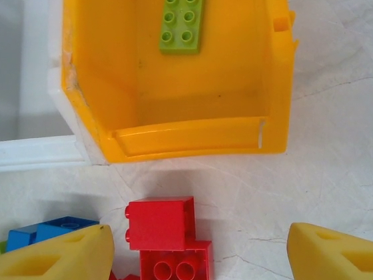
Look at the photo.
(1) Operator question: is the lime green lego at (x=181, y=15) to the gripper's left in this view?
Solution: yep
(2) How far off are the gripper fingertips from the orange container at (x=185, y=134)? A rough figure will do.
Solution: 3in
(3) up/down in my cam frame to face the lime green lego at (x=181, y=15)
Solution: up
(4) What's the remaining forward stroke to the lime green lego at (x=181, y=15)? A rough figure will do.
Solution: 6in
